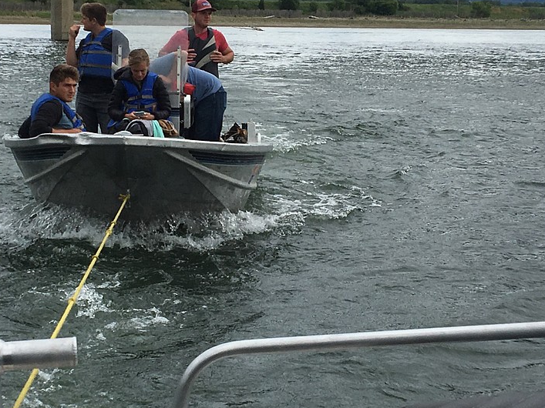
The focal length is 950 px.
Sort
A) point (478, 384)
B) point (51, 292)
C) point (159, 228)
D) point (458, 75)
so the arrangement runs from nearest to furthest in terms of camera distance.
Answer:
1. point (478, 384)
2. point (51, 292)
3. point (159, 228)
4. point (458, 75)

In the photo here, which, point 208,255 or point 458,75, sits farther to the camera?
point 458,75

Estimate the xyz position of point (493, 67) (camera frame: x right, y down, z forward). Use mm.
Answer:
(9959, -6178, 43411)

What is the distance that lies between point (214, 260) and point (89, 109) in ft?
8.53

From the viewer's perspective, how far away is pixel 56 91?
9296 mm

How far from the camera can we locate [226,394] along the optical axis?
626cm

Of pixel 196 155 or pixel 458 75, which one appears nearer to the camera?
pixel 196 155

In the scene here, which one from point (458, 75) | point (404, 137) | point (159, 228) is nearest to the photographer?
point (159, 228)

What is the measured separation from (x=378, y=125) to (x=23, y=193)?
10.6 m

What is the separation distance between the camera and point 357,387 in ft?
21.4

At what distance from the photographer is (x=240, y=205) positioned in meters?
10.9

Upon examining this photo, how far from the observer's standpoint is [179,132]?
1044cm

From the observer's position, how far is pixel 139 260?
9382mm

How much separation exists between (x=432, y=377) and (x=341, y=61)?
127ft

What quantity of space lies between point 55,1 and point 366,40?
2916 cm

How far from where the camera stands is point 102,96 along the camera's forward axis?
10.8 m

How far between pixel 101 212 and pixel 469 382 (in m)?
4.47

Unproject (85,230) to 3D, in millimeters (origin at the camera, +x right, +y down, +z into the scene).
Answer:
(-1959, 279, 9856)

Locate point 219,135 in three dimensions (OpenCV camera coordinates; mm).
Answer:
(-598, -776, 10658)

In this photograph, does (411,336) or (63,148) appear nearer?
(411,336)

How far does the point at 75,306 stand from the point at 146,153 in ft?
6.13

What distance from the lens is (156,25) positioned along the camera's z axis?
11.8 metres

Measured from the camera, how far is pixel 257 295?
28.4 ft
